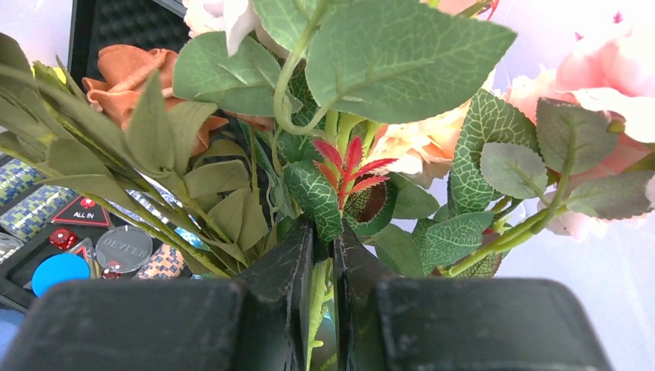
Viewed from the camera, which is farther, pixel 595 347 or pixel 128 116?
pixel 128 116

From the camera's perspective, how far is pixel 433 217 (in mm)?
142

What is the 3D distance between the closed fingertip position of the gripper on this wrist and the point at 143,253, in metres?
0.326

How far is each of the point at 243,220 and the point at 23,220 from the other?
369mm

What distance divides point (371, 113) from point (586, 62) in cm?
6.5

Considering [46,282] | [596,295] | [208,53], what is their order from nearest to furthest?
[208,53] < [596,295] < [46,282]

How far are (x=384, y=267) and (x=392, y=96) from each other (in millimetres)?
54

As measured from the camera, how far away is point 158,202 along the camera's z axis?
13.5cm

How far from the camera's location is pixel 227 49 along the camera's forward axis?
10.9 centimetres

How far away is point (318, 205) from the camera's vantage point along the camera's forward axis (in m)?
0.121

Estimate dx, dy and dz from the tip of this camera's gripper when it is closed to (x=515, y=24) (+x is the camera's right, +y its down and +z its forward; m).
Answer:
(0.140, -0.136, 0.094)

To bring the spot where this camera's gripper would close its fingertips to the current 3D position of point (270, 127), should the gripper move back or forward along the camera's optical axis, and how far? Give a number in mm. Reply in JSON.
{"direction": "back", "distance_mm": 20}

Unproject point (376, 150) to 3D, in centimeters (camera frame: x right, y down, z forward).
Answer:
(1.9, -1.5, 13.6)

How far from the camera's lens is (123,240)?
0.387 metres

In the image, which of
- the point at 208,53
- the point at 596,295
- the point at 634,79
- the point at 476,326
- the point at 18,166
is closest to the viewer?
the point at 476,326

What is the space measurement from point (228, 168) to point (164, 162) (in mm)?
24

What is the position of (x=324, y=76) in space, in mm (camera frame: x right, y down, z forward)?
(-2, -36, 108)

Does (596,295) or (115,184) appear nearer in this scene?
(115,184)

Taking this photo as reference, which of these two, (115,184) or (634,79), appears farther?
(115,184)

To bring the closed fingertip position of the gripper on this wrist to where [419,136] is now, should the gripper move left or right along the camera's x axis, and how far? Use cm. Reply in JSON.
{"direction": "right", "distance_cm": 3.9}

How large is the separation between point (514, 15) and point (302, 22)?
213 mm

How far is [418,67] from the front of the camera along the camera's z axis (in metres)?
0.101

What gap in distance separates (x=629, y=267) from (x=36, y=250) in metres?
0.554

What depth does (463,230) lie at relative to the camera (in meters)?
0.128

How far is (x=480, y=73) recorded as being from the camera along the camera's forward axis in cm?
9.6

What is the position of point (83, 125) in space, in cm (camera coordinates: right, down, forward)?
(-8.3, -2.0, 11.1)

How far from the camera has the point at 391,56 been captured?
0.102 m
